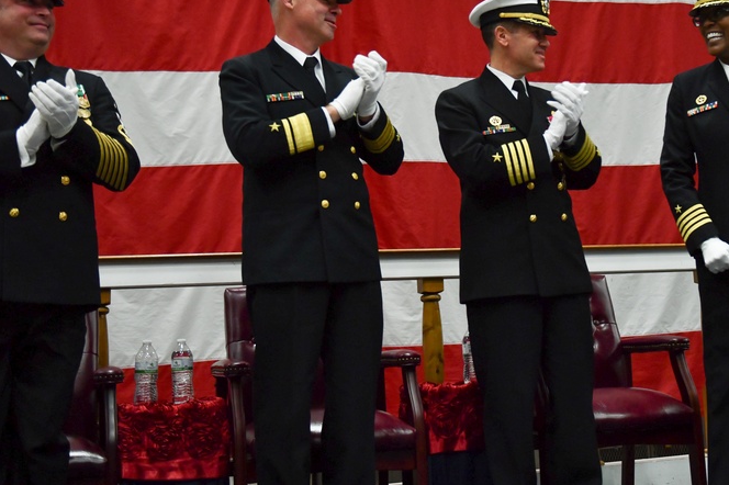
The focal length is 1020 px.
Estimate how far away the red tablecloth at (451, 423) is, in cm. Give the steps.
Edges: (451, 382), (451, 453)
Physical size ≈ 21.6 cm
Apparent size = 453 - 382 = 71 px
Depth = focal length × physical size / apparent size = 1020 × 21.6 / 71 = 310.3 cm
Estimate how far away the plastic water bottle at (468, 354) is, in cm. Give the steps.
Edges: (464, 334), (470, 382)
Physical size ≈ 16.7 cm
Apparent size = √((470 - 464)² + (382 - 334)²) = 48 px
Depth = focal length × physical size / apparent size = 1020 × 16.7 / 48 = 354.9 cm
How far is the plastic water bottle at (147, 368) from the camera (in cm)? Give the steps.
Edges: (146, 340), (145, 404)
Physical size ≈ 19.3 cm
Apparent size = √((146 - 145)² + (404 - 340)²) = 64 px
Depth = focal length × physical size / apparent size = 1020 × 19.3 / 64 = 307.6 cm
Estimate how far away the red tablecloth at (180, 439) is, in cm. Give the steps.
Edges: (118, 439), (230, 439)
Physical size ≈ 30.6 cm
Apparent size = 230 - 118 = 112 px
Depth = focal length × physical size / apparent size = 1020 × 30.6 / 112 = 278.7 cm
